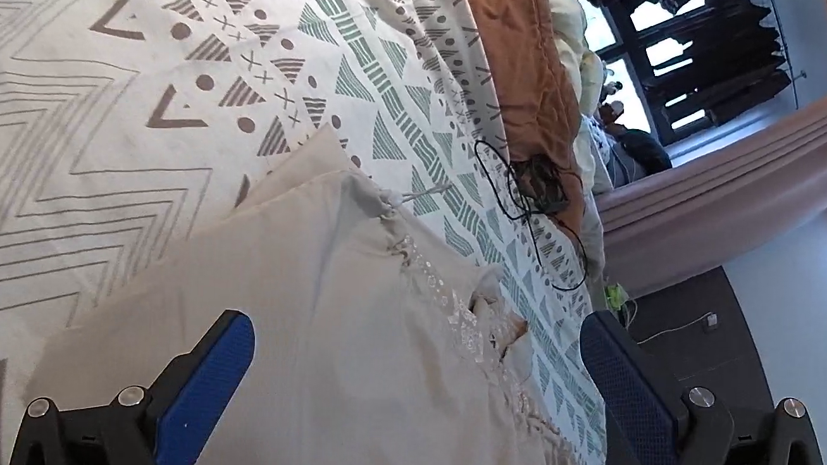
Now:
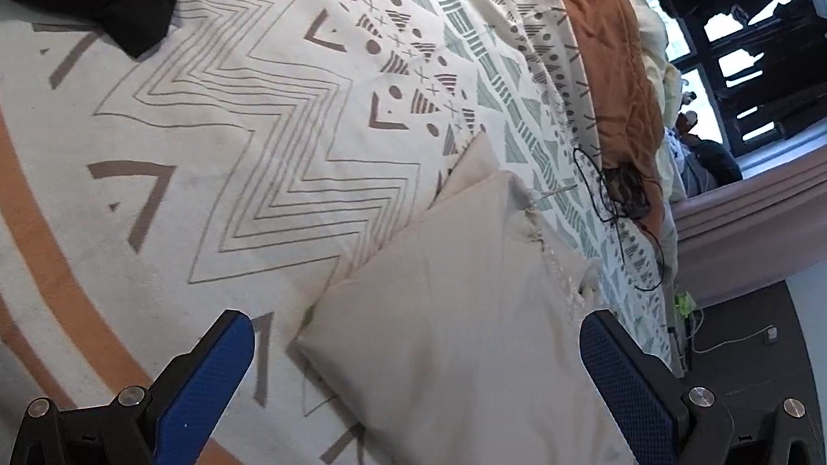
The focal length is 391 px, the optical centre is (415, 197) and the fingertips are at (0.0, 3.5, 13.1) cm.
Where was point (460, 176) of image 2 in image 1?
[280, 179]
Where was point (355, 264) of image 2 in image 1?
[101, 301]
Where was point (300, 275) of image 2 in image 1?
[34, 316]
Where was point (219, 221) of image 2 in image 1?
out of view
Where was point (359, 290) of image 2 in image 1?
[88, 336]
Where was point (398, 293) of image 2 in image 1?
[142, 338]
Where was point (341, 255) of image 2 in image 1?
[82, 292]
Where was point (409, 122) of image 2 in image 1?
[212, 117]
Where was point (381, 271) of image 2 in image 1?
[118, 310]
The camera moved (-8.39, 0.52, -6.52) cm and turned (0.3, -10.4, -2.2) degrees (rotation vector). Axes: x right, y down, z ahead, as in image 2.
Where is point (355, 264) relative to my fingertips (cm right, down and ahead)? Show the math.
Match in image 1: (101, 301)
Lens distortion: too large to triangulate
Estimated depth ≈ 21.7 cm
Right of the camera = (x − centre x) × depth ÷ focal length = (355 − 415) × 21.7 ÷ 391 = -3.3 cm
Down from the camera = (y − centre y) × depth ÷ focal length = (264 − 197) × 21.7 ÷ 391 = 3.7 cm
Offset = (right, down, depth) − fingertips = (-3.3, 3.7, 21.7) − (0.0, 3.5, 13.1) = (-3.3, 0.2, 8.6) cm
Between the fingers? no
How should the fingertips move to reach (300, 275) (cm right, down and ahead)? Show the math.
Match in image 1: (34, 316)
Lens distortion: too large to triangulate
Estimated depth ≈ 18.7 cm
Right of the camera ≈ -5.7 cm
Down from the camera ≈ 3.9 cm
Offset = (right, down, depth) − fingertips = (-5.7, 3.9, 18.7) − (0.0, 3.5, 13.1) = (-5.7, 0.4, 5.6) cm
Between the fingers? no
